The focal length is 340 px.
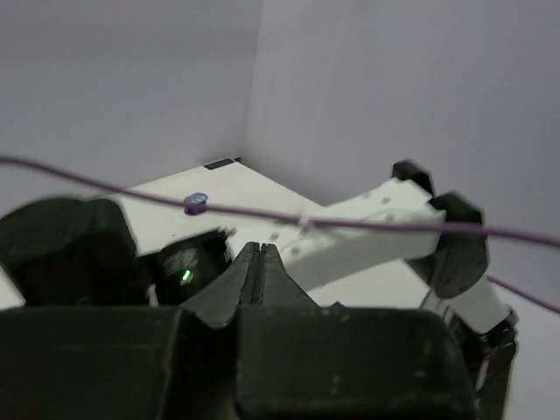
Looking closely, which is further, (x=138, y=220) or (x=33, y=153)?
(x=138, y=220)

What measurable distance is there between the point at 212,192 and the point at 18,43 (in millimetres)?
490

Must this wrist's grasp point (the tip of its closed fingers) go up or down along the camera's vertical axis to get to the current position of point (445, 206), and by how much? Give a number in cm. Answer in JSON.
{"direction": "up", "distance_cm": 2.3}

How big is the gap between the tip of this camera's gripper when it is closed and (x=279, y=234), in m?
0.132

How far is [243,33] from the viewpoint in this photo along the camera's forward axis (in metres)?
0.925

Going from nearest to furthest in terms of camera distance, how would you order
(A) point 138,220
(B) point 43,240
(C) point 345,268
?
(B) point 43,240, (C) point 345,268, (A) point 138,220

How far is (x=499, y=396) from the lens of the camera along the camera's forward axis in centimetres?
55.1

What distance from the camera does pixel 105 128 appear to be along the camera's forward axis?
741 millimetres

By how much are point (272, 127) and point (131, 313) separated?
1045 mm

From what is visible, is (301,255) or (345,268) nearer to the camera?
(301,255)

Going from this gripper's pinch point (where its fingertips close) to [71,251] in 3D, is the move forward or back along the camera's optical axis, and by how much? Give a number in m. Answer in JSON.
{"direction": "forward", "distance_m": 0.037}

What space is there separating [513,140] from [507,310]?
0.378 meters

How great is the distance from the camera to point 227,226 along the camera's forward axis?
2.624 feet

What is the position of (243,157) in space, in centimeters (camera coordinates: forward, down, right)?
(115.9, -18.7, -10.0)

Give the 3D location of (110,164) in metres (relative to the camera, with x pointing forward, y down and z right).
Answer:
(0.791, -0.114, -0.377)

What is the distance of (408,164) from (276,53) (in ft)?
2.449

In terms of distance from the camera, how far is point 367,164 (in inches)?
35.24

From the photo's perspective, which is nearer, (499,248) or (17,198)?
(17,198)

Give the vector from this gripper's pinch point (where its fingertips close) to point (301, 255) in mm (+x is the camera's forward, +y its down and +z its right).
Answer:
(115, 16, 27)

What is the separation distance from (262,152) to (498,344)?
798 mm

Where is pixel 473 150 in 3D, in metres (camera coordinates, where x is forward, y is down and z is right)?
(0.738, -0.137, 0.434)

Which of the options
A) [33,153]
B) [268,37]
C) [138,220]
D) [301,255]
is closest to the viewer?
[301,255]

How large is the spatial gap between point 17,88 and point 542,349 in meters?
1.067

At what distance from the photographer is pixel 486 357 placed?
54.6 centimetres

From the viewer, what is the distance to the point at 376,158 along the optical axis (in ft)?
2.871

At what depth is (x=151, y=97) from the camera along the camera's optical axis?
2.607ft

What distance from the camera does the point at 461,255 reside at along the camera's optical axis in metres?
0.309
